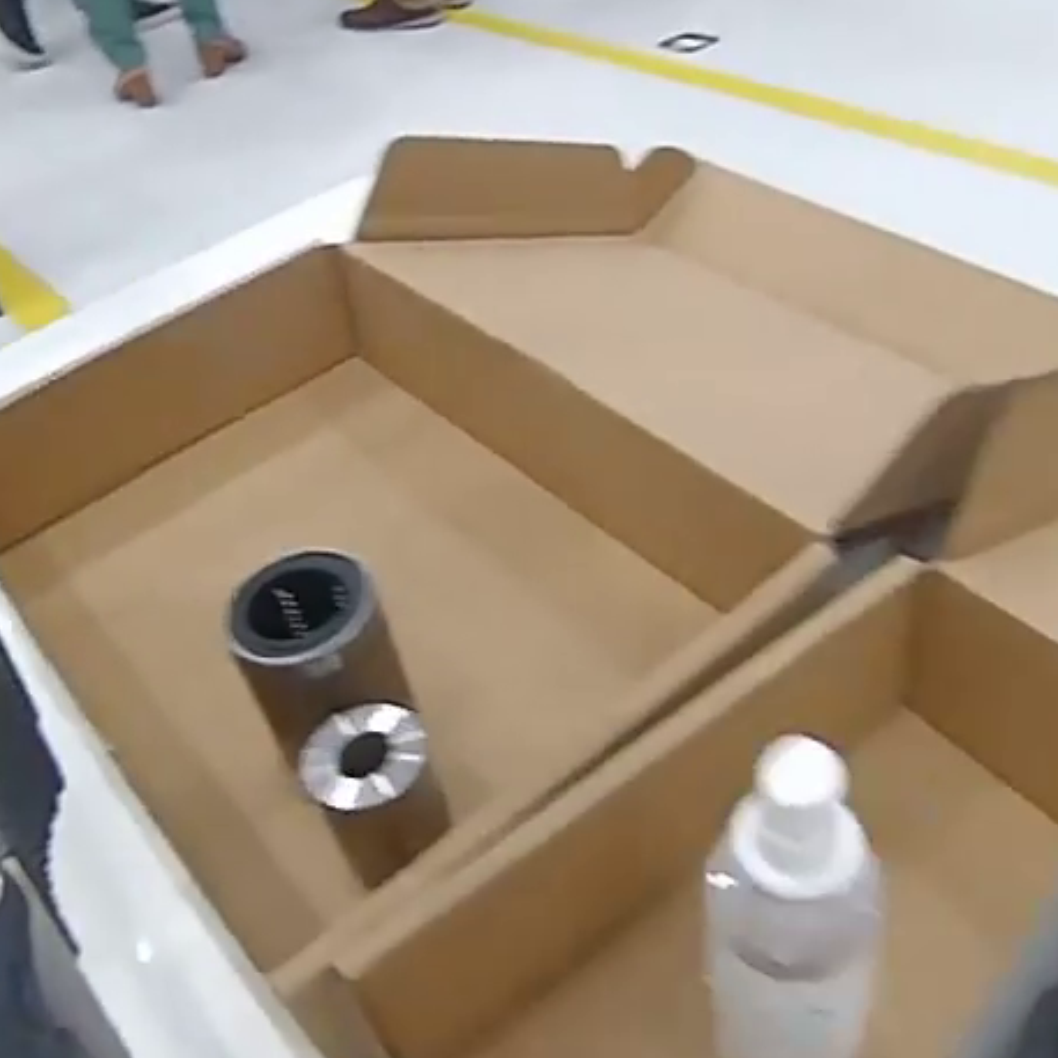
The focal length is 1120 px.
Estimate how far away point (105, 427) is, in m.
0.510
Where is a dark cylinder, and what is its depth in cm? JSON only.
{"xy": [306, 619], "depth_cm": 37.8}
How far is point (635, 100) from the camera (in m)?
2.407
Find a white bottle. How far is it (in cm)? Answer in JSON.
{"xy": [790, 883], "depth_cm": 22.5}
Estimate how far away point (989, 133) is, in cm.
207.6
